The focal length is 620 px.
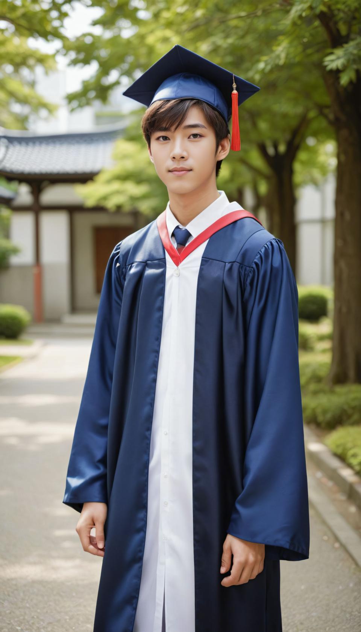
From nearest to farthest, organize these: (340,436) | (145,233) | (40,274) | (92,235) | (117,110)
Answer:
(145,233), (340,436), (40,274), (92,235), (117,110)

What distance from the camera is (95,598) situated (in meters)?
3.25

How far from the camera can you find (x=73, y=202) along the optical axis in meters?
20.6

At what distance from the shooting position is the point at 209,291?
1867mm

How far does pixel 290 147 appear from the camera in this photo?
11242mm

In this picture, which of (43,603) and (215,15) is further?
(215,15)

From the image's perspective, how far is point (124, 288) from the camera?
6.71ft

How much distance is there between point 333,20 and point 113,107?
78.7ft

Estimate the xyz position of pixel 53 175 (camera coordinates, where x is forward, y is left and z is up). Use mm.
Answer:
(17859, 3680, 4079)

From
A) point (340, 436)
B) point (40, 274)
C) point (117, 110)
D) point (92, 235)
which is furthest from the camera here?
point (117, 110)

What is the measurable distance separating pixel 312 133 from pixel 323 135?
210 mm

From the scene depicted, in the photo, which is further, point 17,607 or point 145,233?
point 17,607

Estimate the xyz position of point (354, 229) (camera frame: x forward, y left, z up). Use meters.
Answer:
(7.09, -2.00, 1.00)

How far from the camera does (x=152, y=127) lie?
1.96m

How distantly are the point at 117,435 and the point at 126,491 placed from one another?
19 centimetres

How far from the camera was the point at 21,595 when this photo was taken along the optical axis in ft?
10.8

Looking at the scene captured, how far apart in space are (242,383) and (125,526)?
1.90 feet

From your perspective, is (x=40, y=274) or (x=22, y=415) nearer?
(x=22, y=415)

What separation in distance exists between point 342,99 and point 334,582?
4994 mm

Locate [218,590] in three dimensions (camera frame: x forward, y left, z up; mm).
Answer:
(1831, -112, -817)

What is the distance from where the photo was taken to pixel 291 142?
438 inches

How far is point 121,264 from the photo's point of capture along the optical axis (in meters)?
2.12

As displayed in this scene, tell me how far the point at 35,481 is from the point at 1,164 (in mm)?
14305
